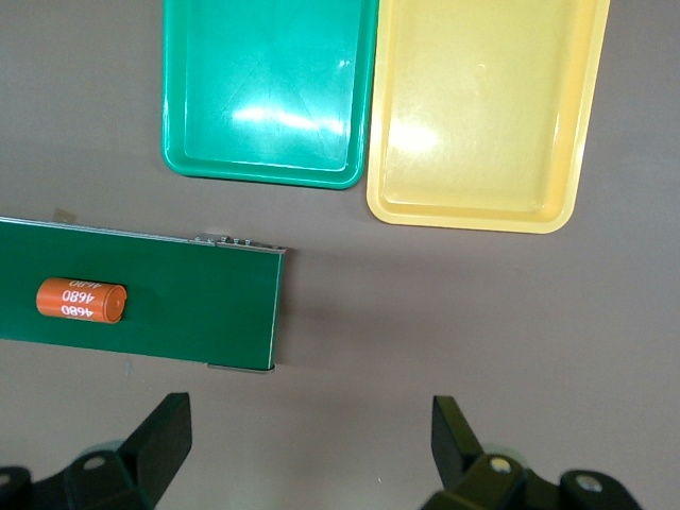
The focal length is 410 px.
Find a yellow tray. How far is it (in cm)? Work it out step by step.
Pixel: (485, 82)
Edges: (373, 103), (588, 118)
Size in pixels = √((588 - 373)² + (118 - 103)²) = 216 px
Real size ≈ 26.3 cm
Distance from the camera = focal length · real size / size in pixels = 410 · 26.3 / 216 = 49.9 cm
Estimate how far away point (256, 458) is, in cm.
61.5
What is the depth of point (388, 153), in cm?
53.0
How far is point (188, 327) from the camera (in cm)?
50.3
